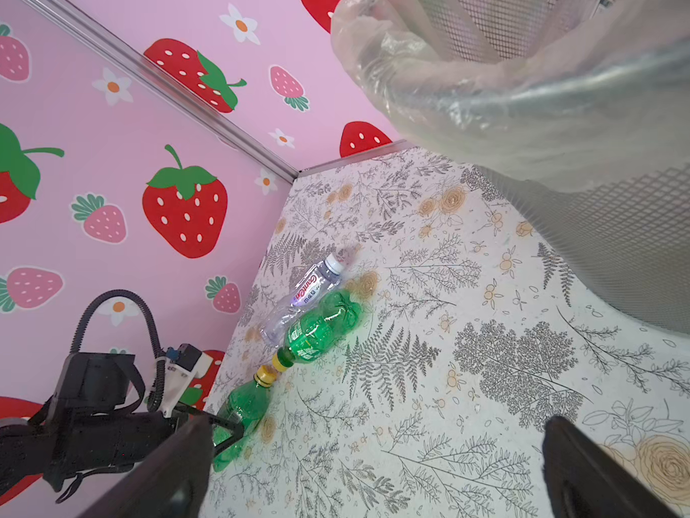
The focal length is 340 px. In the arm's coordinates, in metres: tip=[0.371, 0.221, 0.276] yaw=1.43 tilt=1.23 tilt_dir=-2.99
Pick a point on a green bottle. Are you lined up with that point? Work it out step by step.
Green bottle: at (324, 324)
Where the gripper would land if lowered straight down: (597, 490)
Error right in the picture ≈ -0.264 m
Error up in the picture ≈ 0.189 m
Picture right, in the arm's axes = (cos(yaw), sin(yaw)) = (cos(1.43), sin(1.43)) = (0.140, 0.990)
Picture up, in the arm's axes = (-sin(yaw), cos(yaw)) = (-0.990, 0.140)
Move = error right × picture right + error up × picture up = -0.264 × (0.140, 0.990) + 0.189 × (-0.990, 0.140) = (-0.224, -0.235) m
Target = tip + move = (0.371, 0.221) + (-0.224, -0.235) = (0.147, -0.014) m
Length of the move = √((-0.224)² + (-0.235)²) = 0.325 m
Lined up (within 0.02 m)? 0.325 ≥ 0.02, so no
